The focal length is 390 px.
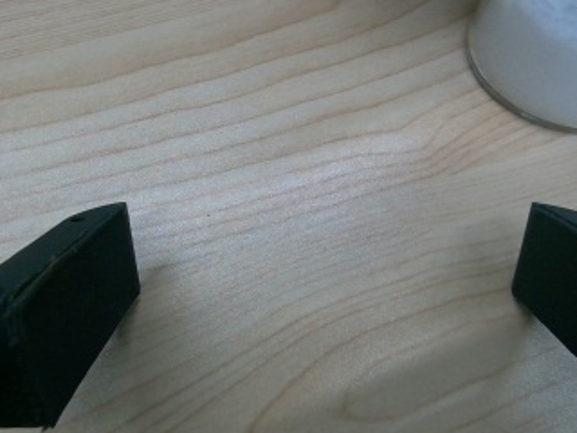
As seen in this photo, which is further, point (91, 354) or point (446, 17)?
point (446, 17)

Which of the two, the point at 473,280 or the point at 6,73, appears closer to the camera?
the point at 473,280

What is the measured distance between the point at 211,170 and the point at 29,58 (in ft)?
0.186

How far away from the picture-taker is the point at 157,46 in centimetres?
9.8

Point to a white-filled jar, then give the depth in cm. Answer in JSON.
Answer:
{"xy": [576, 58], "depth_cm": 7.6}

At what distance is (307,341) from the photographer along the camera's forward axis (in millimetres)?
69

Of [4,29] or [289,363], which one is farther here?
[4,29]

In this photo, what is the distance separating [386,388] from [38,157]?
0.083 meters

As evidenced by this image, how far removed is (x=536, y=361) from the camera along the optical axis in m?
0.068

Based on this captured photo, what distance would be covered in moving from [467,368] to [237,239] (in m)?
0.048

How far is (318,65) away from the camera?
95mm

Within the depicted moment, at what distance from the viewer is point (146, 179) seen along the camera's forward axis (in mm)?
82

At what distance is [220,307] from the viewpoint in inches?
2.80

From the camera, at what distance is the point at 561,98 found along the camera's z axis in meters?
0.083

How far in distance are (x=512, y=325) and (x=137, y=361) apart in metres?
0.067

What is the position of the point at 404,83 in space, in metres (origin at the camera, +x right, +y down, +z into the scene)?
(0.028, -0.032, 0.093)

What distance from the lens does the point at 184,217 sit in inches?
3.09

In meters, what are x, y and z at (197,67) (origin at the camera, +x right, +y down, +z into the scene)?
(-0.022, -0.036, 0.095)
